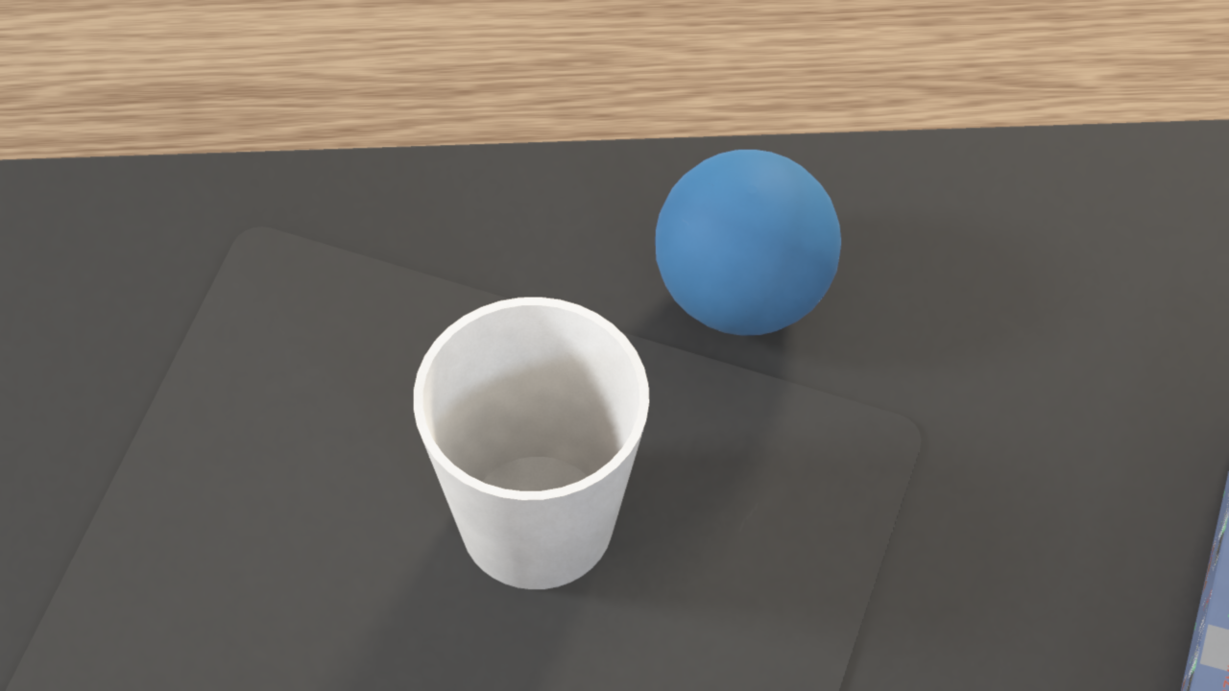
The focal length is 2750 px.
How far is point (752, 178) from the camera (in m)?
0.964
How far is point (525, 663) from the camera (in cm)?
93.7
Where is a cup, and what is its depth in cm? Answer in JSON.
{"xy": [533, 432], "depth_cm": 96.4}
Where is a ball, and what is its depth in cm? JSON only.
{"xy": [748, 242], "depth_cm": 95.6}
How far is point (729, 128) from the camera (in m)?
2.076
